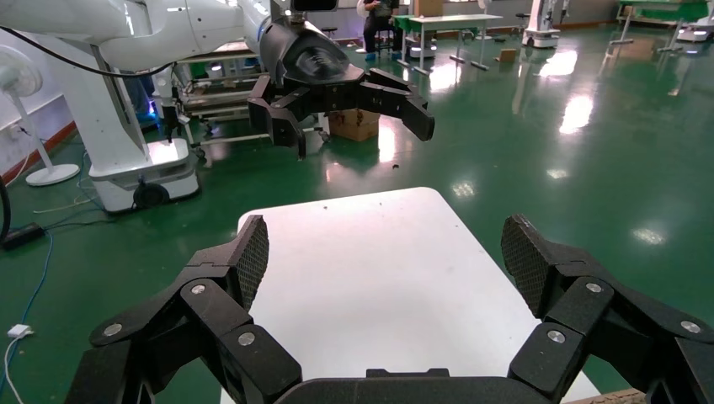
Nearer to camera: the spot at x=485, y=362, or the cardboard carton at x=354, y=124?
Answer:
spot at x=485, y=362
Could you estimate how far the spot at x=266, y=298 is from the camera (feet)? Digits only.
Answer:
2.3
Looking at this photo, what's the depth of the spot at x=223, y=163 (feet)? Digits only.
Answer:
7.7
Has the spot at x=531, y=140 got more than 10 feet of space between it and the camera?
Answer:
no
